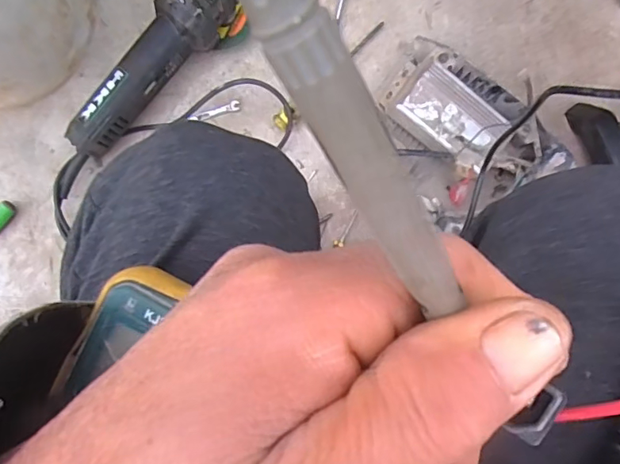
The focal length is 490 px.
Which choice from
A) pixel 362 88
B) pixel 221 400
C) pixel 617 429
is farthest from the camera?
pixel 617 429

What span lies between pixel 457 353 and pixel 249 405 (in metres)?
0.041

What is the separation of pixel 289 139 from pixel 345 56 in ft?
1.938

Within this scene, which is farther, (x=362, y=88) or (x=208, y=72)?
(x=208, y=72)

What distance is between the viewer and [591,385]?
0.753ft

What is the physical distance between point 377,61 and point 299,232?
483mm

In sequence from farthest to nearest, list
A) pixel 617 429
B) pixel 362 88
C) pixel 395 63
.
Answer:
1. pixel 395 63
2. pixel 617 429
3. pixel 362 88

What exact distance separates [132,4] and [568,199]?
598 mm

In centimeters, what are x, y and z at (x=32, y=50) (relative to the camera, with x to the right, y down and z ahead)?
(-29.8, -19.5, 52.6)

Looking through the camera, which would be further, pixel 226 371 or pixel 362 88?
pixel 226 371

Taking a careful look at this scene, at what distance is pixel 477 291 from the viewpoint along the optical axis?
116 millimetres

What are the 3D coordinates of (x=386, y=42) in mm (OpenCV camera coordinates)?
(104, -258, 679)

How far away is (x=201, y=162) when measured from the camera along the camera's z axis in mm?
249

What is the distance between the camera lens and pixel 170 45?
0.575 meters

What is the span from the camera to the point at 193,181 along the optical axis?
24.4cm

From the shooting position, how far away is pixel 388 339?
10.6cm

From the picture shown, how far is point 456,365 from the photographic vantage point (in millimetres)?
96

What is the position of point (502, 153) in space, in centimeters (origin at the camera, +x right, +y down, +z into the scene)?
(24.6, -10.1, 64.0)

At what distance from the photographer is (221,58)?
640 millimetres

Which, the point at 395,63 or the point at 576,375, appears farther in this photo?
the point at 395,63

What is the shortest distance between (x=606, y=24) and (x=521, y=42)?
0.132 metres

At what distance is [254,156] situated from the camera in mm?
261

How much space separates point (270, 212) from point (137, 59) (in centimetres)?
41.9
